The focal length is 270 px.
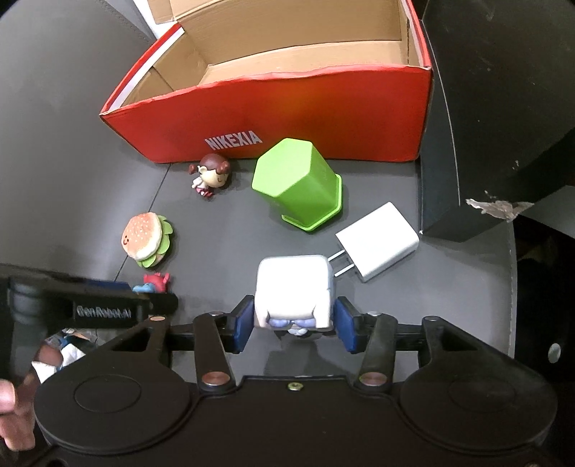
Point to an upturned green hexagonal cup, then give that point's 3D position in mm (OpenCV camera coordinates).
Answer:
[302,183], at (5, -33, 161)

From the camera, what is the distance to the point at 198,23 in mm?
258

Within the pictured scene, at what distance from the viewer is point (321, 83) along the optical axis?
0.133 m

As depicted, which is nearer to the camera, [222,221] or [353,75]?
[353,75]

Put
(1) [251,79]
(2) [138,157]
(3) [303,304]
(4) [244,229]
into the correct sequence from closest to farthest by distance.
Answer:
(3) [303,304]
(1) [251,79]
(4) [244,229]
(2) [138,157]

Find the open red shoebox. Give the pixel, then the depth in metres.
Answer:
[288,119], 0.173 metres

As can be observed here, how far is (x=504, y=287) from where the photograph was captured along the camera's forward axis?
148mm

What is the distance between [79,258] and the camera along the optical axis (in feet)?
0.745

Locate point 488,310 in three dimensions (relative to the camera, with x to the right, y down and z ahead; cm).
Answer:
(13.5, 5.0, 14.6)

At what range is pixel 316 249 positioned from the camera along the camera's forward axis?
19.5 centimetres

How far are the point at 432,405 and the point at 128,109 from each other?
0.264m

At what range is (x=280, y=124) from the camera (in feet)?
0.592

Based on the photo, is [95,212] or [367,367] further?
[95,212]

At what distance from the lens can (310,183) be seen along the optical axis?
16.3 centimetres

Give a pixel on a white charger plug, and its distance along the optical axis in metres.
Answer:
[377, 246], 0.161 metres

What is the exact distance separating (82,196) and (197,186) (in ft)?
0.498

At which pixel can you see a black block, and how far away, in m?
(503, 108), 0.114 m

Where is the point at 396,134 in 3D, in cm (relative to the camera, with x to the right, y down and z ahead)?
(6.9, -7.1, 16.4)

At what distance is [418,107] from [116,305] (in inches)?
8.55

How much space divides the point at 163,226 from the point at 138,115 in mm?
105

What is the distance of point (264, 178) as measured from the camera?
17.2cm
